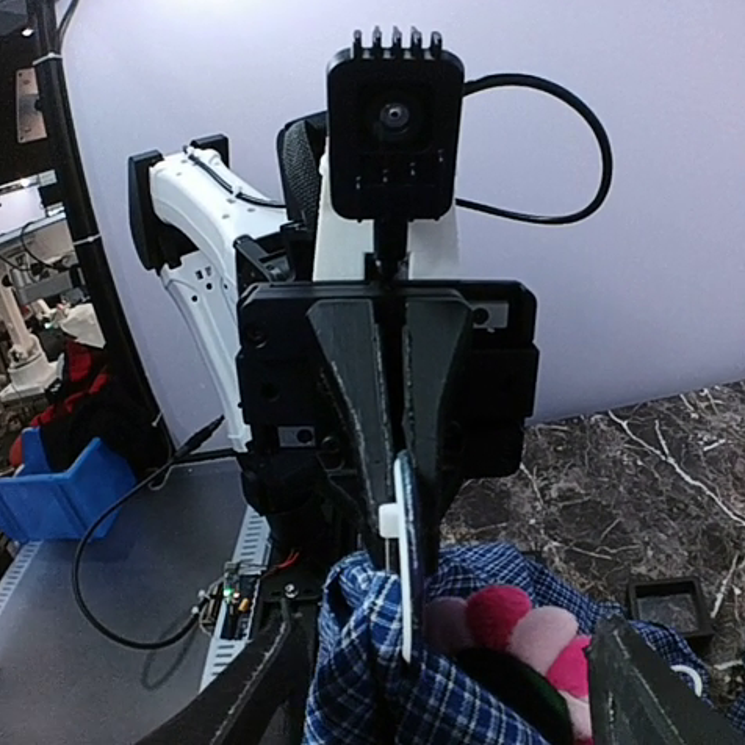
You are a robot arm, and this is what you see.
Q1. how much sideways and how much vertical for the gripper to target the cloth @ (367, 697)
A1. Left by 0.6 inches, then down by 0.2 inches

